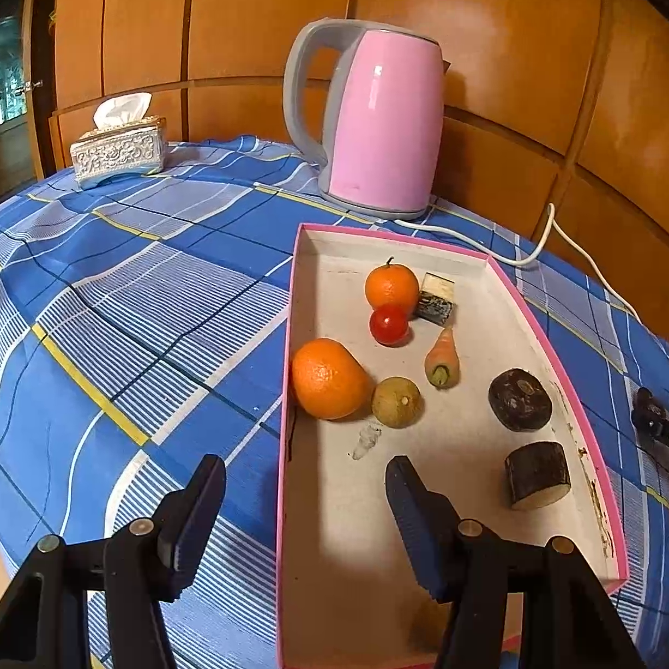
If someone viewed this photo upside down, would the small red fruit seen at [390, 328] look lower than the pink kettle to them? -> No
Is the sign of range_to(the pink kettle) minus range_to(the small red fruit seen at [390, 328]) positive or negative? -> Positive
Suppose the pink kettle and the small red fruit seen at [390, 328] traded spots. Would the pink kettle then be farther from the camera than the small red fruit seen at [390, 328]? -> No
